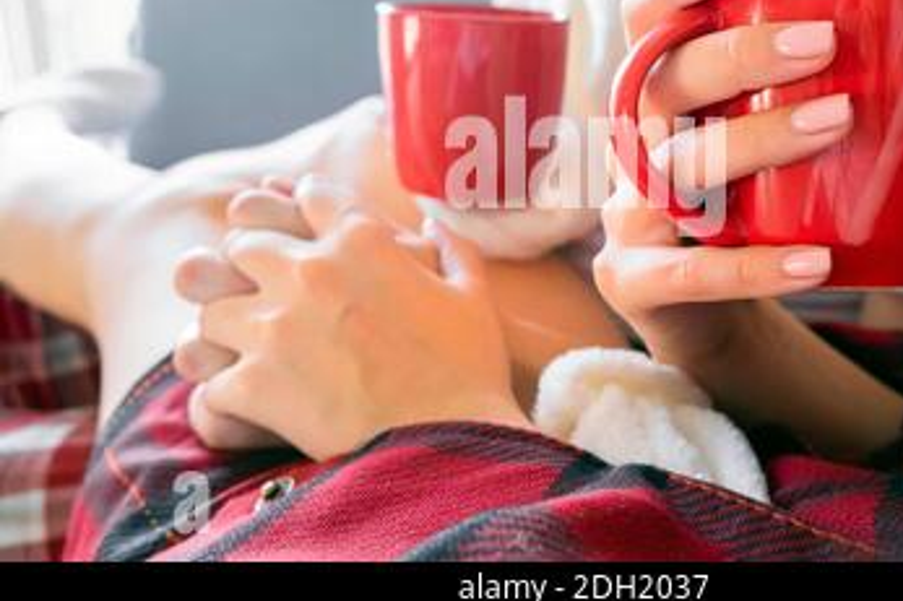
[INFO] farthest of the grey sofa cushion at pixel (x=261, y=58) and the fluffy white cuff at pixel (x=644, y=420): grey sofa cushion
